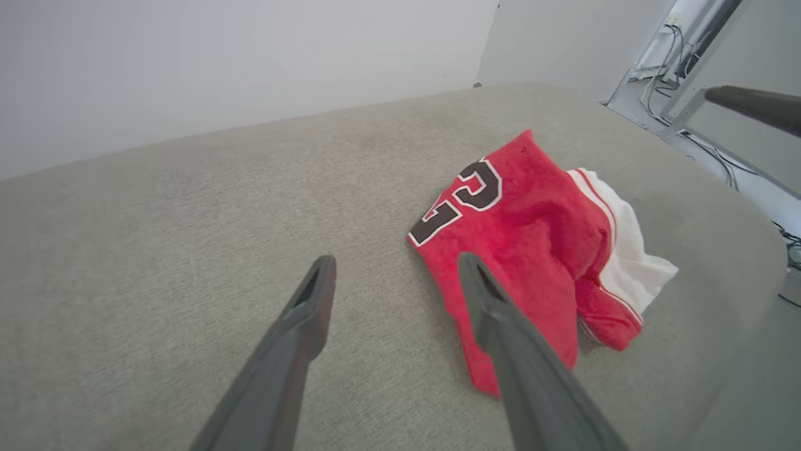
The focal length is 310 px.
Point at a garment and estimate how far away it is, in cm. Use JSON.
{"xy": [524, 213], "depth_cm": 24.4}
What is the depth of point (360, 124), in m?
0.407
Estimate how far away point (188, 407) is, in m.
0.171
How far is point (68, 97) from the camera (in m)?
0.355
